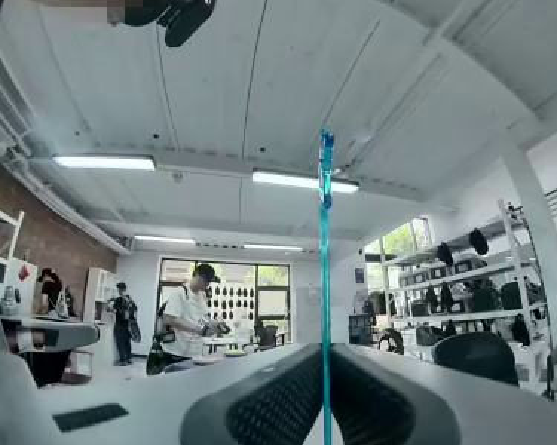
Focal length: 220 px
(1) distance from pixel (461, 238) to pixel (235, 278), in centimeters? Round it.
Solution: 516 centimeters
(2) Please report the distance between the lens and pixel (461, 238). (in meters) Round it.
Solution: 1.80 meters
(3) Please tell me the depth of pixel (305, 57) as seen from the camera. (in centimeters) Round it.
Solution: 146 centimeters
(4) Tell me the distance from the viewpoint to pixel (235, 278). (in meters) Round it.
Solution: 5.82 meters
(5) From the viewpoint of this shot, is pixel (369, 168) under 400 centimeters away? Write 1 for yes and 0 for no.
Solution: 1
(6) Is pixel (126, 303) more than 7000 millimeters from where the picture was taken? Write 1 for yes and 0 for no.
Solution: 0
